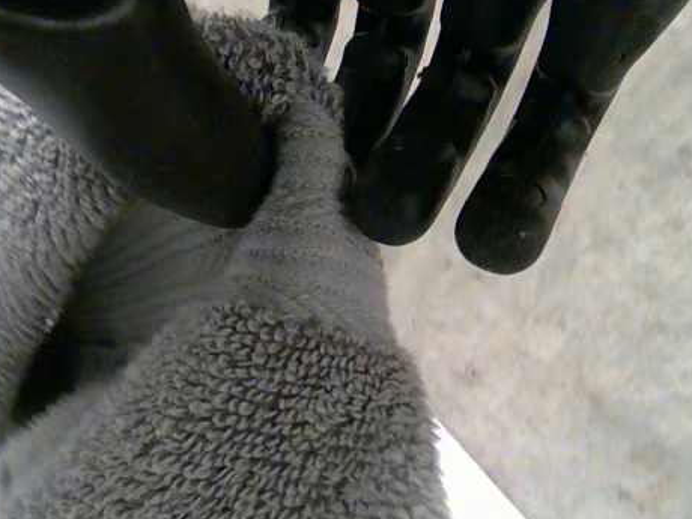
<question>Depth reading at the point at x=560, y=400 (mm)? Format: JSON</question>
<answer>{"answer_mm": 666}</answer>
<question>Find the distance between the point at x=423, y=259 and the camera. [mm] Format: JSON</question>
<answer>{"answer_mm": 745}</answer>
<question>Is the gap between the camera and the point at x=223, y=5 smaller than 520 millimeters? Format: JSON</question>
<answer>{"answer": false}</answer>
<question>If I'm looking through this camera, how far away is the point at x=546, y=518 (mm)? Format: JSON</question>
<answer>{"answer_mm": 677}</answer>
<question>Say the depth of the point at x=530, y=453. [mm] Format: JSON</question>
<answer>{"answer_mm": 684}</answer>
